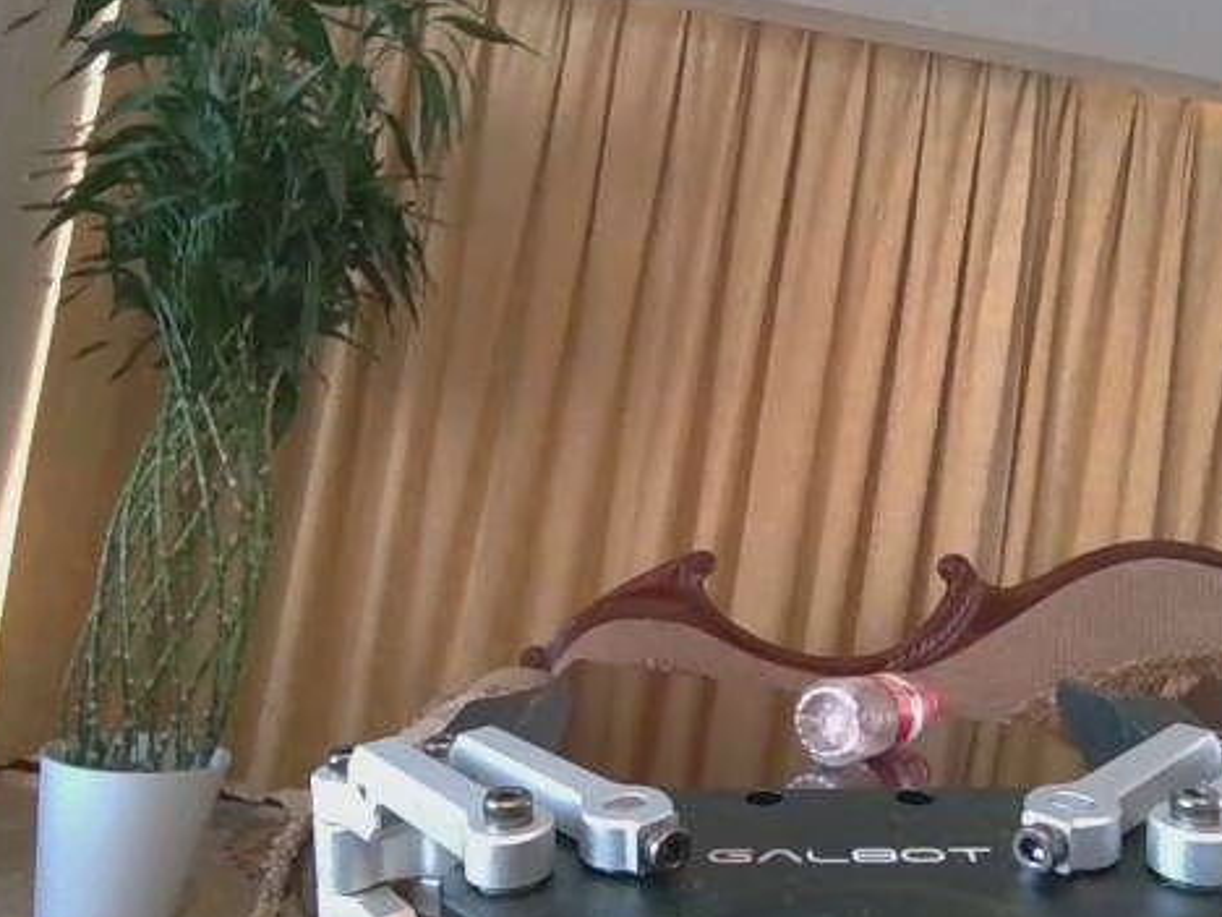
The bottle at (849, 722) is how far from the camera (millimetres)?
about 745 millimetres
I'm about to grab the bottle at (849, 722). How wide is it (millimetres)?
about 57 millimetres
